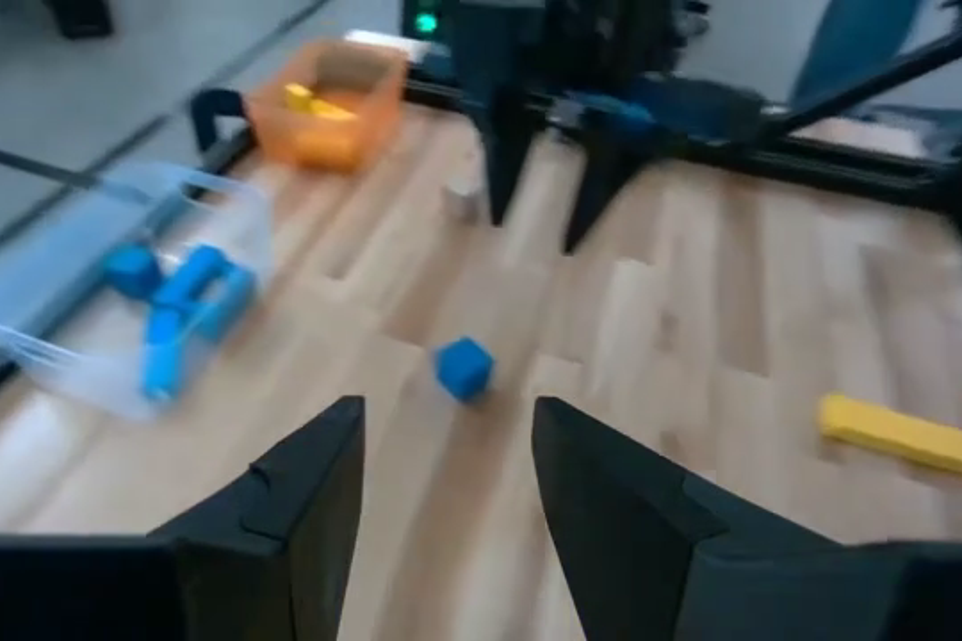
the blue cube seen at (464,362) real width: 4.4 centimeters
3D distance between the blue cube seen at (464,362) and the yellow bar seen at (859,424): 28.5 centimeters
camera depth of the blue cube seen at (464,362): 41.8 centimeters
range to the yellow bar seen at (859,424): 40.6 centimeters
